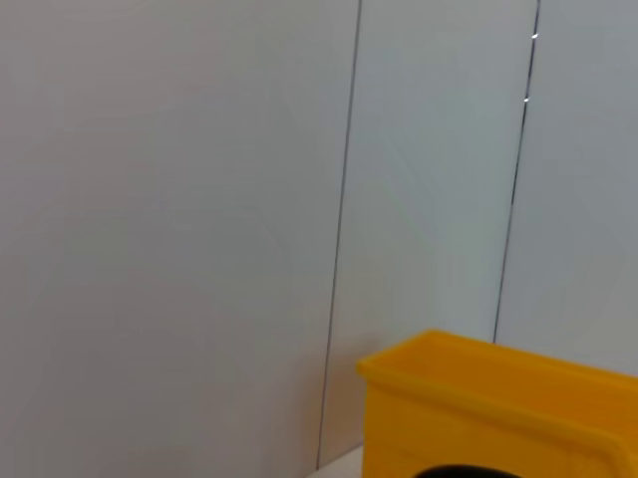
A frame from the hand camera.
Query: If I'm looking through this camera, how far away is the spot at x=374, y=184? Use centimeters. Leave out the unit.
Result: 53.5
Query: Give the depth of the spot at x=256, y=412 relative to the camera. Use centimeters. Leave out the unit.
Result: 45.3
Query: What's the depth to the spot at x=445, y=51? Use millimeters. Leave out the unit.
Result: 603
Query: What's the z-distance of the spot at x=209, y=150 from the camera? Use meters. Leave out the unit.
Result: 0.377
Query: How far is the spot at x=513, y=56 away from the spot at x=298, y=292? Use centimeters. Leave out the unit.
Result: 46.2
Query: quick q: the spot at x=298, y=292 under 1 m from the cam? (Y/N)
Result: Y
